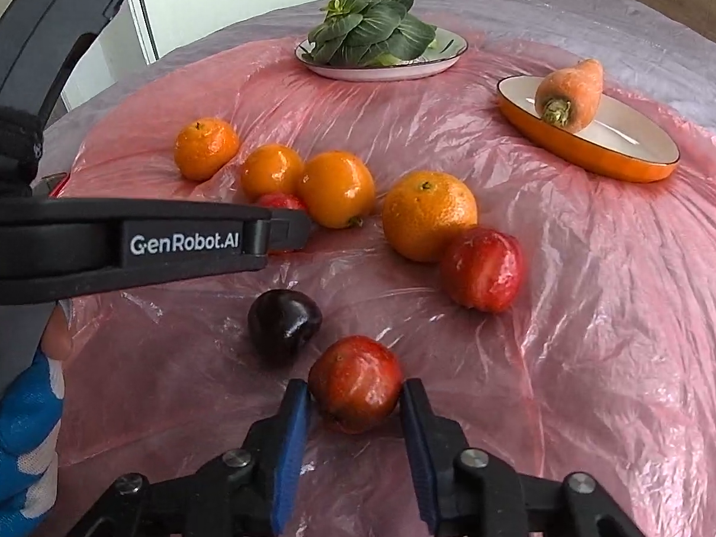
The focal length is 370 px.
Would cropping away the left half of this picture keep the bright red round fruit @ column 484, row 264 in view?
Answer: yes
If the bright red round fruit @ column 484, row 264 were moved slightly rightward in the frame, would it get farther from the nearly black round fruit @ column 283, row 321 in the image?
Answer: yes
